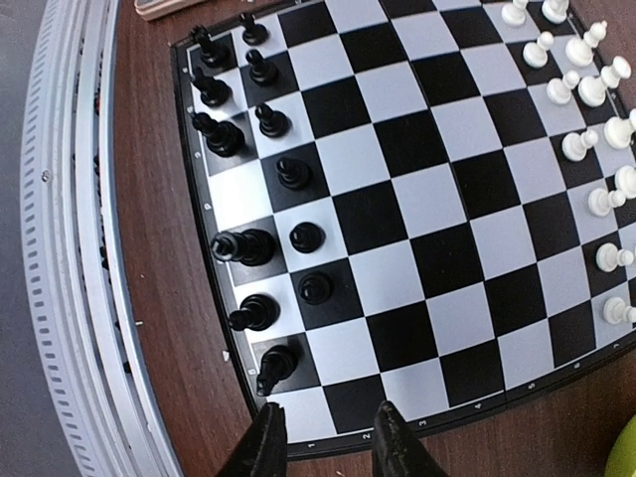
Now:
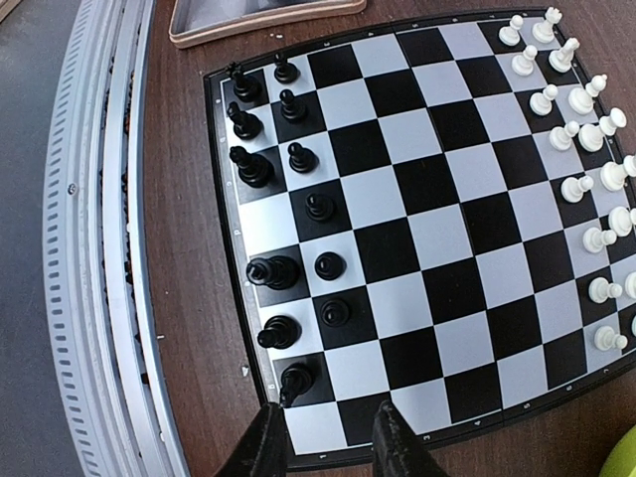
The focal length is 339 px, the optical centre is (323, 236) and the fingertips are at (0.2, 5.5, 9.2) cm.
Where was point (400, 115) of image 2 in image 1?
[380, 71]
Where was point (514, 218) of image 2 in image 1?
[511, 178]
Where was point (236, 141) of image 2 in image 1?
[203, 109]
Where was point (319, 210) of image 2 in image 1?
[292, 176]
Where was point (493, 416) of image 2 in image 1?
[495, 398]
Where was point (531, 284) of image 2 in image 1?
[532, 252]
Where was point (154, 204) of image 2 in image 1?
[126, 184]
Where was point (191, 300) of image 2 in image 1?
[167, 283]
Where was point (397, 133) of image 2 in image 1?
[376, 90]
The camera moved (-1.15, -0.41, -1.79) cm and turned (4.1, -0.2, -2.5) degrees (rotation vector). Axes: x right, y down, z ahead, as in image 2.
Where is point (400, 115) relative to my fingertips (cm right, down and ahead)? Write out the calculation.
Same point in image 1: (380, 71)
Lens distortion: large, but it mostly cancels out here
With the camera's turn undone = (380, 71) rotated by (-4.1, 0.2, 2.5) degrees = (386, 102)
Shift in x = 386 − 400 = -14 px
Pixels from centre = 386 − 323 = 63 px
Depth = (focal length × move right − pixels from centre × move ahead) ÷ shift = (339 × (-1.15) − 63 × (-1.79)) ÷ (-14) = (-389.85 − (-112.77)) ÷ (-14) = -277.08 ÷ (-14) = 19.8 cm
Right of the camera ≈ 4.8 cm
Down from the camera ≈ -7.5 cm
From the fingertips = (right, down, depth) − fingertips = (4.8, -7.5, 19.8) − (0.2, 5.5, 9.2) = (4.6, -13.0, 10.6) cm
Would the fingertips close on that exact spot? no
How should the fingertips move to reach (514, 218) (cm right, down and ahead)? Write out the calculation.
Same point in image 1: (511, 178)
Lens distortion: too large to triangulate
Estimated depth ≈ 17.7 cm
Right of the camera ≈ 11.2 cm
Down from the camera ≈ -1.1 cm
From the fingertips = (right, down, depth) − fingertips = (11.2, -1.1, 17.7) − (0.2, 5.5, 9.2) = (11.0, -6.6, 8.5) cm
Would the fingertips close on that exact spot? no
